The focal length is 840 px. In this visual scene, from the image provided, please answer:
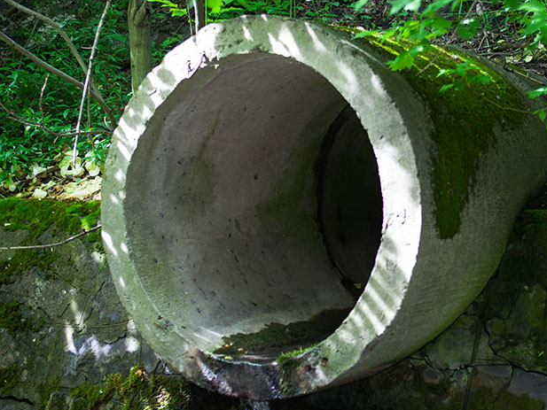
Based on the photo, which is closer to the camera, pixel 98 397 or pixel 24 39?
pixel 98 397

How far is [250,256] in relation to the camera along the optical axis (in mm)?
4132

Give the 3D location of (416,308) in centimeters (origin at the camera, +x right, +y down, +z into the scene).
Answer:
(51, 37, 298)

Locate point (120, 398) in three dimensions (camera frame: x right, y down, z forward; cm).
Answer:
(-75, 95, 412)

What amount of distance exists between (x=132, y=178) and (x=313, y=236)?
1259 mm

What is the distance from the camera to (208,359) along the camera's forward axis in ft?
11.0

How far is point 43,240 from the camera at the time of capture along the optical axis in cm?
454

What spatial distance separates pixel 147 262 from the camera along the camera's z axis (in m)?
3.63

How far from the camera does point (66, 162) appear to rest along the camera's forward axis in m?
5.07

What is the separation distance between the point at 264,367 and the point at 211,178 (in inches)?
43.0

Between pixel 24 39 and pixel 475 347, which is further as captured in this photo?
pixel 24 39

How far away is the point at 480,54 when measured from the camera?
4221 mm

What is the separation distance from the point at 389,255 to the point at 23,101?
3.61m

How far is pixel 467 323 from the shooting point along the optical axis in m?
3.43

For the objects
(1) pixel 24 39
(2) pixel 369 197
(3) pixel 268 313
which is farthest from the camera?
(1) pixel 24 39

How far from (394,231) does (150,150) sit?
4.03ft

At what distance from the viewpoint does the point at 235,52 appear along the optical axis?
3.23 metres

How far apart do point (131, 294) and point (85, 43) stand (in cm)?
306

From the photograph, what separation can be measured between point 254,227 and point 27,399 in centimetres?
147

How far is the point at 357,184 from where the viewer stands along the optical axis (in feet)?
15.9

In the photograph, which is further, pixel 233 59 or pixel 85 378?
pixel 85 378

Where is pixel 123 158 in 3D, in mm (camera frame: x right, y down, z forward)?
(-628, -196, 3597)

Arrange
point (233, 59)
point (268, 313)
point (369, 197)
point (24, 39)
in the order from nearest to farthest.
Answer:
point (233, 59) → point (268, 313) → point (369, 197) → point (24, 39)
